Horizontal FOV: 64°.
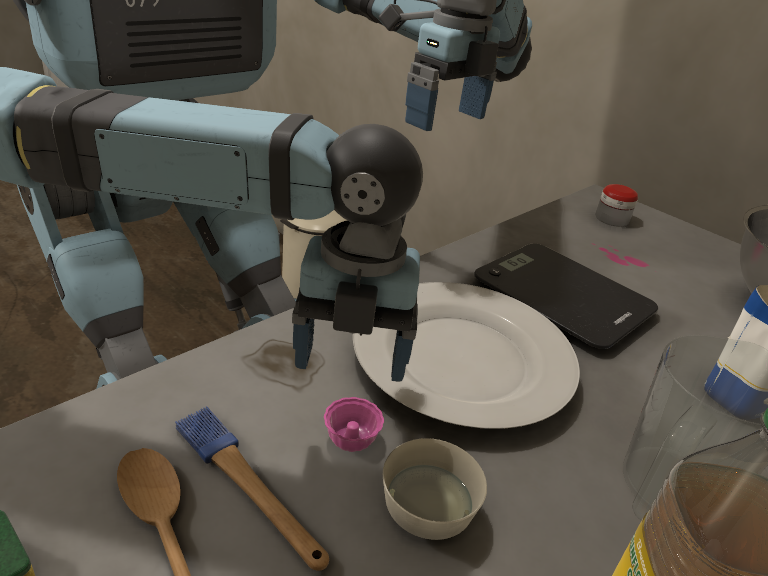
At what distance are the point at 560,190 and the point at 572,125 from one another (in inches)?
6.89

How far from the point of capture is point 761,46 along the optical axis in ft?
4.072

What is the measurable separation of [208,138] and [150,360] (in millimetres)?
834

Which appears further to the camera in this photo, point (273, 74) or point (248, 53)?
point (273, 74)

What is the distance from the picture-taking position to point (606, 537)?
56.0 centimetres

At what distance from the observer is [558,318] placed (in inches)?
32.18

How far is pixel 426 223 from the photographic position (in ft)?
6.811

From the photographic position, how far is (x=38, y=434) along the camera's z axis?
58.5 centimetres

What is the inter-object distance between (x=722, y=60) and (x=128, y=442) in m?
1.342

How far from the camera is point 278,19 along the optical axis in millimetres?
2298

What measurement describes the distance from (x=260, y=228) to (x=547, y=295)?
27.89 inches

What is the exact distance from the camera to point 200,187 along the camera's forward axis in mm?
465

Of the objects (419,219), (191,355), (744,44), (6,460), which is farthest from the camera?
(419,219)

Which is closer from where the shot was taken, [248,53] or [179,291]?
[248,53]

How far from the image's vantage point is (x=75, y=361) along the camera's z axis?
1.920 metres

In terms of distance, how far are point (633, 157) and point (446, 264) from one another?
80.7 cm

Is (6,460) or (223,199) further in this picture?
(6,460)

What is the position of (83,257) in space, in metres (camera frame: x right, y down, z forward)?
(-0.546, -0.055, 1.124)

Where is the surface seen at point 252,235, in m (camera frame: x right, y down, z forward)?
(-0.283, -0.113, 1.332)

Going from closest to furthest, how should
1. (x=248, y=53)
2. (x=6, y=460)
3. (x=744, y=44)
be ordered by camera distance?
(x=6, y=460) → (x=248, y=53) → (x=744, y=44)

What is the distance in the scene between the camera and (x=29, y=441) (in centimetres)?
57.7

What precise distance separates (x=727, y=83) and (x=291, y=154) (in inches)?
48.00

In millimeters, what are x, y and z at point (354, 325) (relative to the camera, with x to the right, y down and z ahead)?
(-23, 30, 490)
